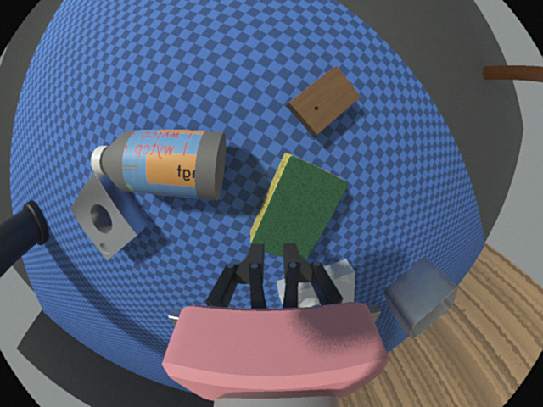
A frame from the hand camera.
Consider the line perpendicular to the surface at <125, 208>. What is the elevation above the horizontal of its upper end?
0 degrees
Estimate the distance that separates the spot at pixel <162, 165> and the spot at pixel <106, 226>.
0.143 m
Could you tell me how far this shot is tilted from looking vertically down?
22 degrees
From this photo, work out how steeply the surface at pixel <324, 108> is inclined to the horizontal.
0 degrees
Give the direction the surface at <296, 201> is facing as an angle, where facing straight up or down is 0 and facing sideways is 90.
0 degrees
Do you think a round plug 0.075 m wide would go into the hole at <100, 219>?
No
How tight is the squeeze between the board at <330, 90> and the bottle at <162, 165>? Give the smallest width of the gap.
0.063 m
